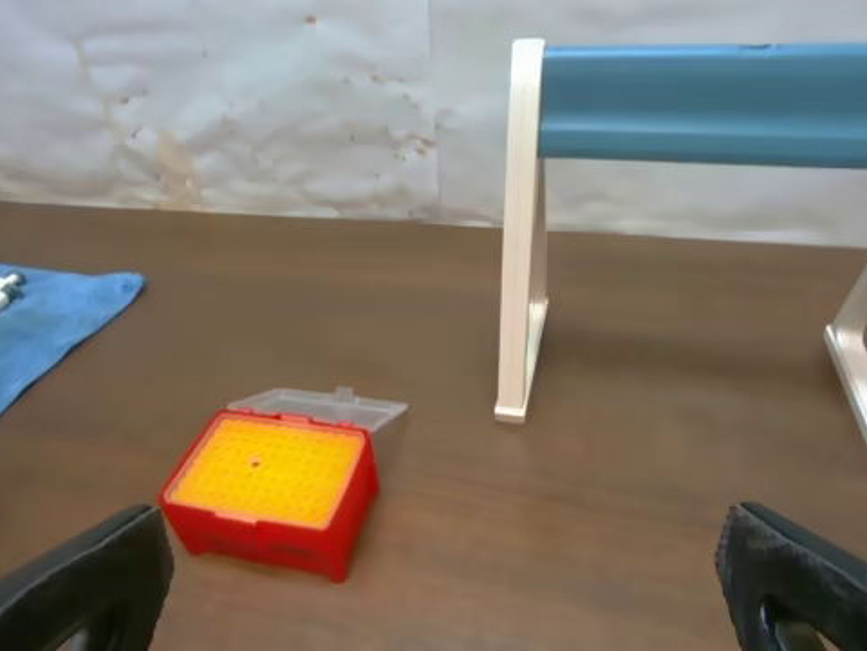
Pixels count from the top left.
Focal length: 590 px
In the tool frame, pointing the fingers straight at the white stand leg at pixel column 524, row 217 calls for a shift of 5 centimetres right and 6 centimetres down.
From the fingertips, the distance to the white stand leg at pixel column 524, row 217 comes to 35 centimetres.
